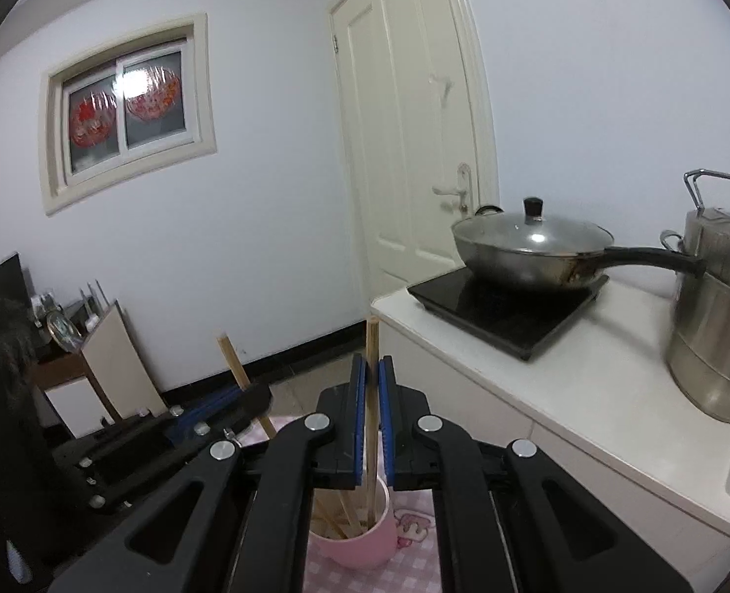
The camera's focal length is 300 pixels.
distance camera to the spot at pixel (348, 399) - 0.095 m.
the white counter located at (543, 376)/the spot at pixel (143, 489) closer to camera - The spot at pixel (143, 489).
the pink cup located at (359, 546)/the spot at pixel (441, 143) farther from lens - The spot at pixel (441, 143).
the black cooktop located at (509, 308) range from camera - 0.455 m.
